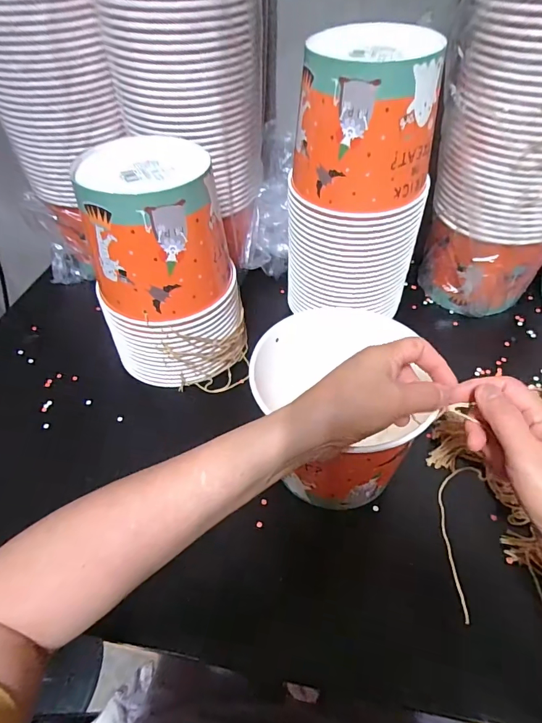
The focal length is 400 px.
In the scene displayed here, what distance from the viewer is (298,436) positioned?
249 millimetres

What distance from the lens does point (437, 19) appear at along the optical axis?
47.9cm

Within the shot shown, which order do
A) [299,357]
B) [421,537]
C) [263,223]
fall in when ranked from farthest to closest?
[263,223] > [421,537] > [299,357]

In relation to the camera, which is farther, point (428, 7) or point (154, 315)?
point (428, 7)

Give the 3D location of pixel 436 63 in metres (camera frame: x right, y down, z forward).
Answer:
(0.148, -0.266, 0.359)

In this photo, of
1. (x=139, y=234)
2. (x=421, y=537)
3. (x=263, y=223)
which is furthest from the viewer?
(x=263, y=223)

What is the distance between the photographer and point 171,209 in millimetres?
362

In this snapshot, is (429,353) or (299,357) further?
(299,357)

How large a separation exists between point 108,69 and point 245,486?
495 millimetres

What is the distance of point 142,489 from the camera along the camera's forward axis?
0.252 meters

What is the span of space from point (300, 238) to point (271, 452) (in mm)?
357

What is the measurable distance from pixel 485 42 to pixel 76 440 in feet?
1.967

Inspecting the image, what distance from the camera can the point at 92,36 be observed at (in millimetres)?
438

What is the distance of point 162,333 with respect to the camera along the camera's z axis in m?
0.439

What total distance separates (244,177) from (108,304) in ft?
0.818

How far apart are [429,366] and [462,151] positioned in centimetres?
29.4

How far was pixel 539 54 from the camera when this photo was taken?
1.195 feet

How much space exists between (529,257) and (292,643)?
532 millimetres

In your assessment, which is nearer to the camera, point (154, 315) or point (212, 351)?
point (154, 315)

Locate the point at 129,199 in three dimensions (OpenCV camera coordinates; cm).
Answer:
(-12.1, -13.8, 34.4)

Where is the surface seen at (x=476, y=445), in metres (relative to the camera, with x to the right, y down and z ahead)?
(0.150, 0.061, 0.295)

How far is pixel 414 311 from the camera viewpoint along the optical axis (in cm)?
61.3

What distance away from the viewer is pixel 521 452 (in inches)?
10.31
